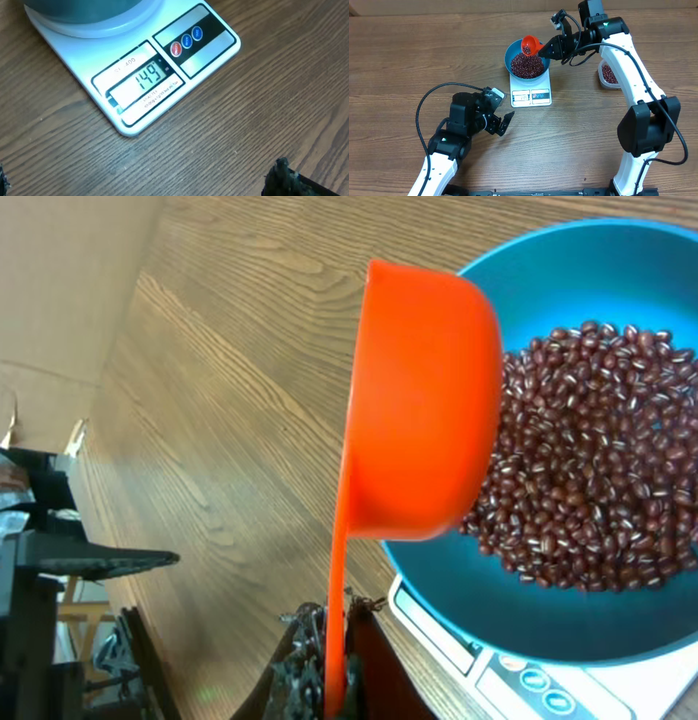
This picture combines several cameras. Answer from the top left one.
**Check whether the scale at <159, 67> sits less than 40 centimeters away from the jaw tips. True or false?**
True.

